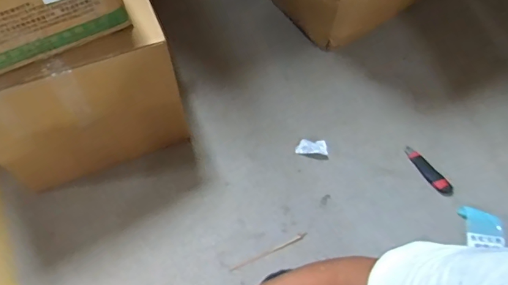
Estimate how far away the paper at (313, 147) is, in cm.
115.8
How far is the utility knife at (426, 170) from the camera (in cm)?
112.0
